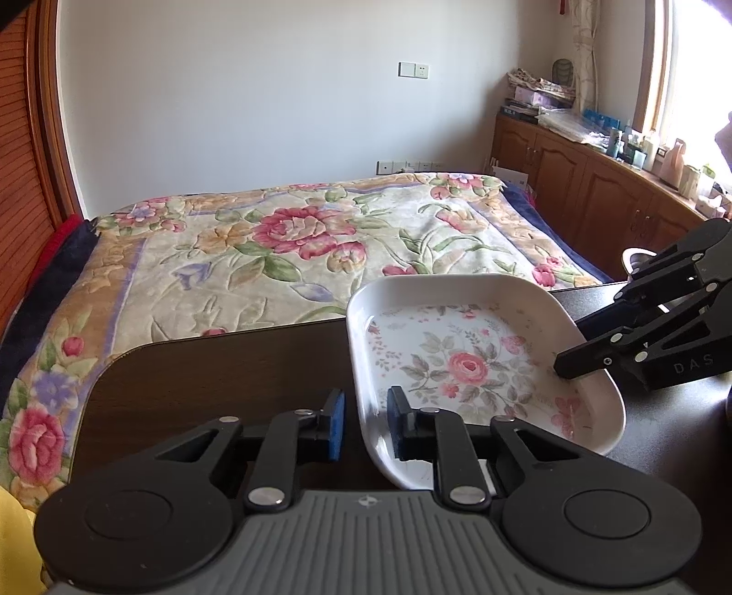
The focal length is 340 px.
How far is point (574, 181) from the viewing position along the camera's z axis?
136.7 centimetres

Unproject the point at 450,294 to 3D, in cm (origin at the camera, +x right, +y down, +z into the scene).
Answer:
(5.4, -1.7, 22.7)

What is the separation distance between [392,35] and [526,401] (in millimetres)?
1922

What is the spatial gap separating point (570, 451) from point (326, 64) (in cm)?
187.4

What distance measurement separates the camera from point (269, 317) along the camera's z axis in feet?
2.03

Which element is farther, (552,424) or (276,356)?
(276,356)

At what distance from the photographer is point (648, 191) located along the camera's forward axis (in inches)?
38.27

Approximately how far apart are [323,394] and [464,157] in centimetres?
213.0

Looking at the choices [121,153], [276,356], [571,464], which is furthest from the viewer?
[121,153]

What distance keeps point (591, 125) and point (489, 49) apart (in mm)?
750

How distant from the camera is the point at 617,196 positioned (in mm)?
1140

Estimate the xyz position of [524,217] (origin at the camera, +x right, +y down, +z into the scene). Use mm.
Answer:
(519, -343, 1036)

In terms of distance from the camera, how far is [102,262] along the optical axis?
632 mm

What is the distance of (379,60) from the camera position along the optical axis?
1.42 metres

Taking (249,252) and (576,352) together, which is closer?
(576,352)

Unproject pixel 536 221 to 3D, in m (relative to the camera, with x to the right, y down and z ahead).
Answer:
(0.562, -0.331, 1.030)

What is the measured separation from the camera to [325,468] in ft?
0.48

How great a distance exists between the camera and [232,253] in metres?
0.76

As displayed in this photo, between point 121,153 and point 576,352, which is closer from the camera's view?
point 576,352

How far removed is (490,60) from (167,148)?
189.5 cm

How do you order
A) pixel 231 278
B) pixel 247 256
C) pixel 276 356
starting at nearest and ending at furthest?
pixel 276 356 < pixel 231 278 < pixel 247 256

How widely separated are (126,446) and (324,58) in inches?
72.36

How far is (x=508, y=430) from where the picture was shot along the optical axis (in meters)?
0.09
